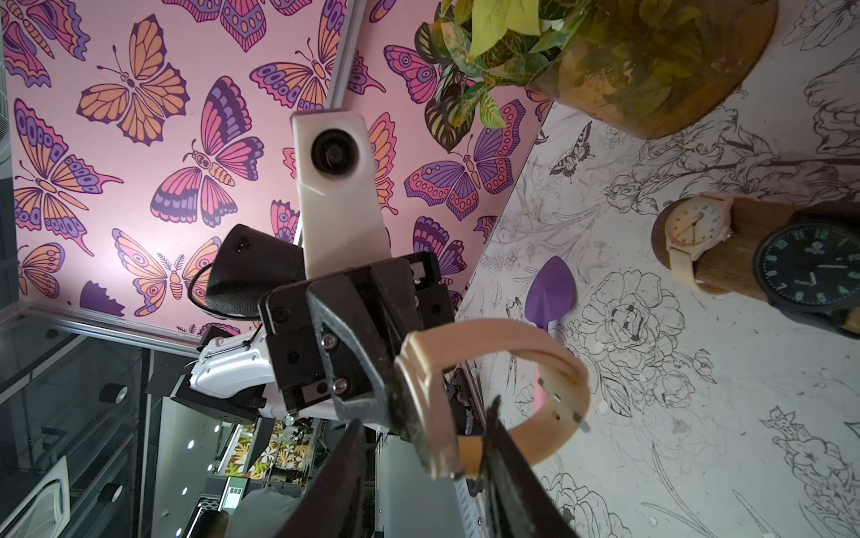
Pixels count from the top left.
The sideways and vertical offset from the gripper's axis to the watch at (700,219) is 17 cm to the right and 3 cm up.
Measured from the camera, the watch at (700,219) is 19 cm away.
